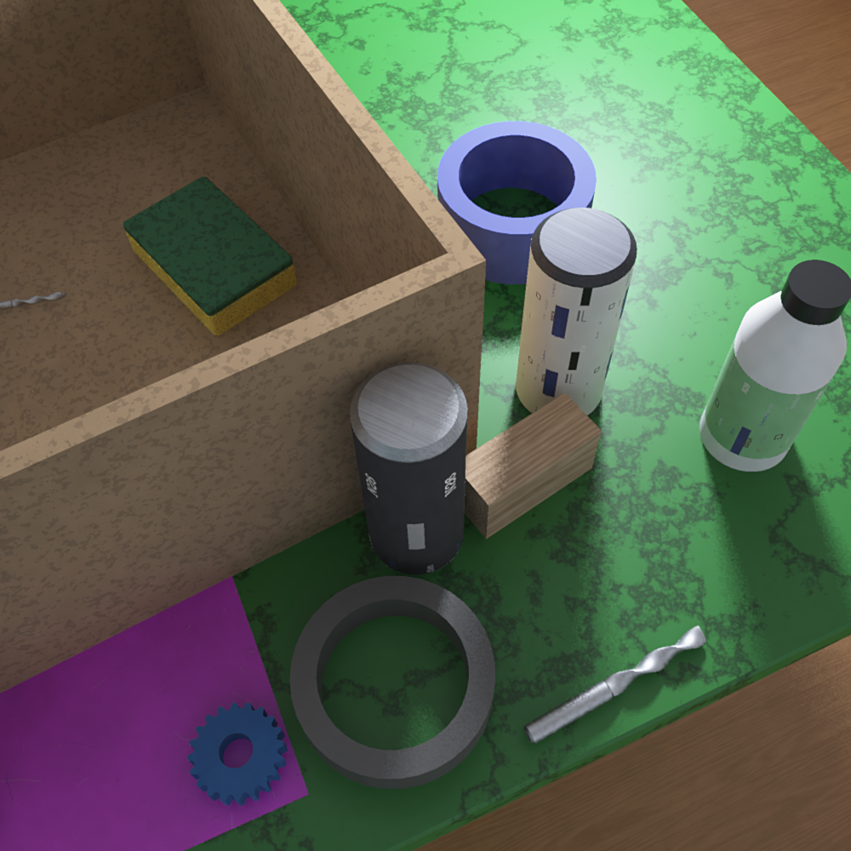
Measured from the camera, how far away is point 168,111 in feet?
2.382

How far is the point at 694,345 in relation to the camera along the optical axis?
1.982 feet

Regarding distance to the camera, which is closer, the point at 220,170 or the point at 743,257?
the point at 743,257

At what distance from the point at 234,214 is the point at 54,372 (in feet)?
0.508

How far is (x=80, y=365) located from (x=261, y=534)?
0.188 meters

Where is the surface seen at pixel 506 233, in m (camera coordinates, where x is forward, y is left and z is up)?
(0.593, -0.051, 0.120)

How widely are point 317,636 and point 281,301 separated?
0.240m

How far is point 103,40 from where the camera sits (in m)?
0.671

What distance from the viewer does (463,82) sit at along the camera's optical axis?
0.741 metres

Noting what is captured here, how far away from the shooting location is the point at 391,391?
42.9cm

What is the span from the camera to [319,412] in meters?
0.446

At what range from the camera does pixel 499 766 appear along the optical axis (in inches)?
18.55

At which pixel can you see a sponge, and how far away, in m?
(211,254), 0.612 m

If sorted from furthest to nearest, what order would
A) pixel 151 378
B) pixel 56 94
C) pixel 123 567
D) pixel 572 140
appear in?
1. pixel 56 94
2. pixel 572 140
3. pixel 151 378
4. pixel 123 567

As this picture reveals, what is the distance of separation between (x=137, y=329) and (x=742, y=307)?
393mm

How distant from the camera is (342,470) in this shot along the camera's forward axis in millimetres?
499

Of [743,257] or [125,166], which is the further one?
[125,166]

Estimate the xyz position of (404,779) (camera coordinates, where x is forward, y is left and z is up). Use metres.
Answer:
(0.450, 0.010, -0.168)
